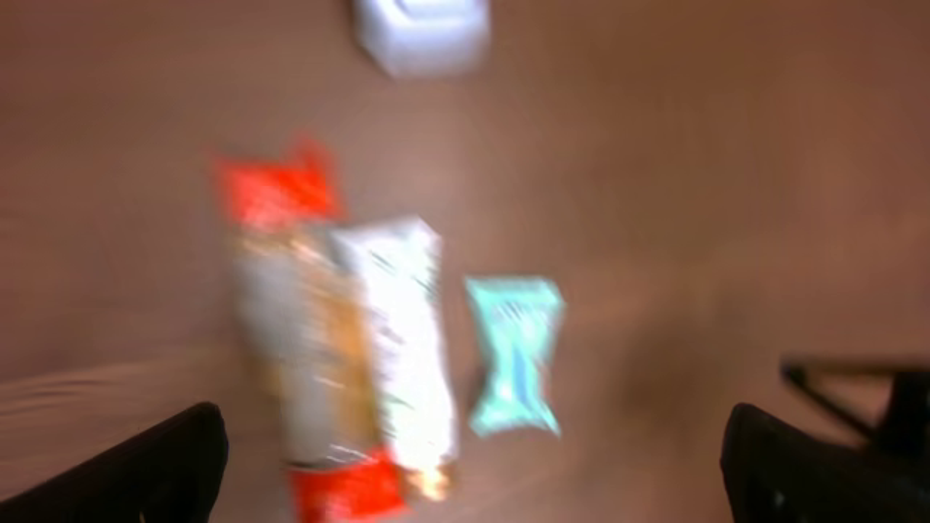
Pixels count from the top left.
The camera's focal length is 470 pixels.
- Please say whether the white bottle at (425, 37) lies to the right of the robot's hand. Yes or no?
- no
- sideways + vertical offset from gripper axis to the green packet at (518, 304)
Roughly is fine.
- 4 cm to the right; 14 cm down
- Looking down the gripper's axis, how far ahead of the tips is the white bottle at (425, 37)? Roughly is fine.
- 38 cm
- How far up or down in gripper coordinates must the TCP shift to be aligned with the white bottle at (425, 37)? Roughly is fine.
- 7 cm up
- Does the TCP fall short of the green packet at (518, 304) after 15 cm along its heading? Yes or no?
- yes
